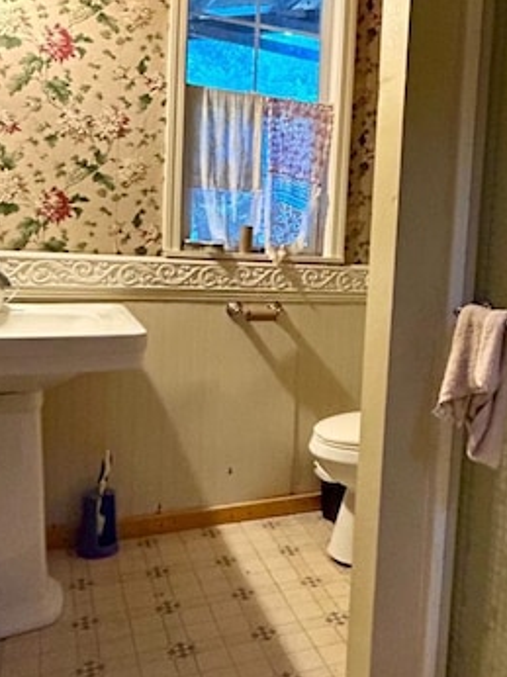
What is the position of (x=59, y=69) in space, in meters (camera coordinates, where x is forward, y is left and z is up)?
(2.24, 0.58, 0.87)

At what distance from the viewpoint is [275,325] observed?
2.56 meters

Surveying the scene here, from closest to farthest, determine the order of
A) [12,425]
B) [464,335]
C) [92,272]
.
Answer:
[464,335] < [12,425] < [92,272]

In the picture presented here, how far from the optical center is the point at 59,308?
2.26m

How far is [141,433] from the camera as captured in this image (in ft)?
8.17

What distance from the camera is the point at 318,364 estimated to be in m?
2.63

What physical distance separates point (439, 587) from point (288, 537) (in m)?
1.13

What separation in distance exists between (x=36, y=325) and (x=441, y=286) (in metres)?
1.29

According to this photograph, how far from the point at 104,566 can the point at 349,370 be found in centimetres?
109

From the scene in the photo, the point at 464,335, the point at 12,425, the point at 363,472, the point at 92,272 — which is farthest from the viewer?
the point at 92,272

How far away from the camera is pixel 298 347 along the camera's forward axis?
102 inches

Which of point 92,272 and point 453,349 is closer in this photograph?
point 453,349

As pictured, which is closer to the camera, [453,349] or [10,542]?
[453,349]

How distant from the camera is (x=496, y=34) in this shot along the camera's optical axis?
1239 millimetres

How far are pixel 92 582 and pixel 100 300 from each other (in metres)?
0.89

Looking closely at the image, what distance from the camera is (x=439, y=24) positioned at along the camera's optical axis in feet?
4.03

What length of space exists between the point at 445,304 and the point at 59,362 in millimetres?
976

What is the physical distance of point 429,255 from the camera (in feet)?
4.28

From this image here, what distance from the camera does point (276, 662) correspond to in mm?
1816

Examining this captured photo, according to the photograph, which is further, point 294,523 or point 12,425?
point 294,523

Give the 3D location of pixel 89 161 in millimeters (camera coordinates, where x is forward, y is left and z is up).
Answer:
(2313, 504, 595)

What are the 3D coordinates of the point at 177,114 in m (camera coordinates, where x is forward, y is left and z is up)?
(2.34, 0.23, 0.78)

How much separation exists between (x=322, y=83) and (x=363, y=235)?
2.01 ft
